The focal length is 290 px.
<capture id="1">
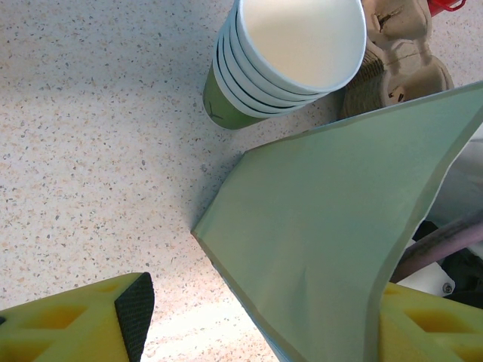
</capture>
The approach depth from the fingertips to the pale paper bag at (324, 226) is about 0.8 inches.
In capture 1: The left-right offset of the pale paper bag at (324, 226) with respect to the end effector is 1.1 inches right.
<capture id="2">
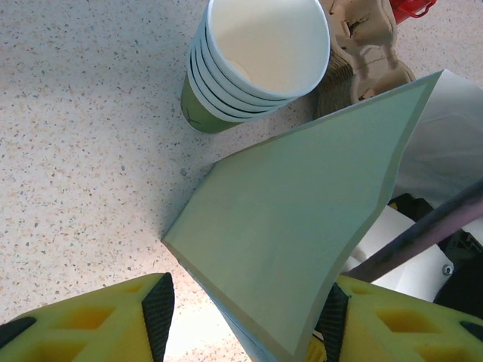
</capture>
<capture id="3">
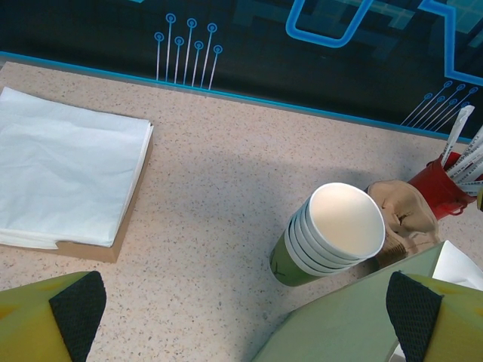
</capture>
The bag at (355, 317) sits 6.5 inches from the gripper's fingertips.
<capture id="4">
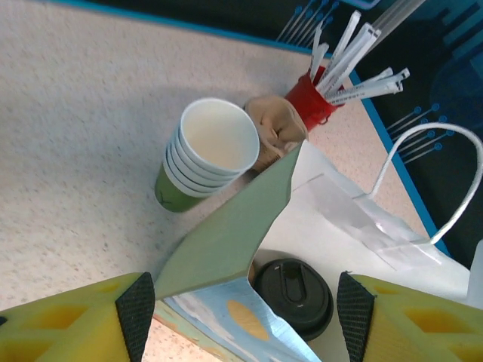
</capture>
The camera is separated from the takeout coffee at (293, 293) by 11.9 inches.
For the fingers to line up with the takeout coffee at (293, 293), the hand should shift 2.0 inches right.
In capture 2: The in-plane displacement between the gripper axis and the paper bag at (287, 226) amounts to 0.6 inches right and 0.2 inches up.
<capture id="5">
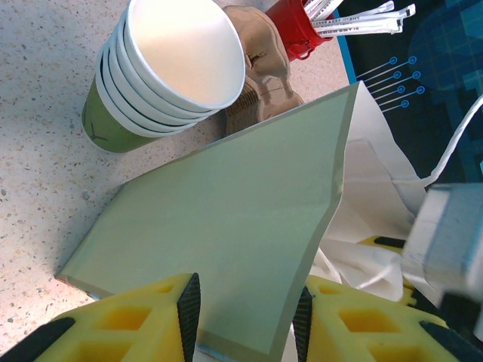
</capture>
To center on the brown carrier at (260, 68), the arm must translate right.
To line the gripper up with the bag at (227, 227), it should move 0.3 inches left and 0.1 inches up.
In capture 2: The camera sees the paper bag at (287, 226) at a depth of 4.5 inches.
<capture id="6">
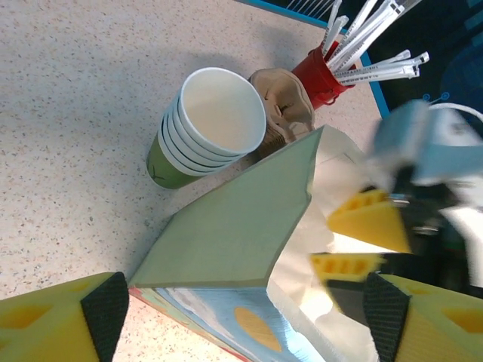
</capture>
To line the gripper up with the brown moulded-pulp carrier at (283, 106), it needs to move 2.3 inches right.
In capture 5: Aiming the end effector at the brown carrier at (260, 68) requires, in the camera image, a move up.
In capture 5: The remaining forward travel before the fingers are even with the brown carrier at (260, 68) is 14.1 inches.
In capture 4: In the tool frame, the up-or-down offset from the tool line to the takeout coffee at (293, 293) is 6.6 inches down.
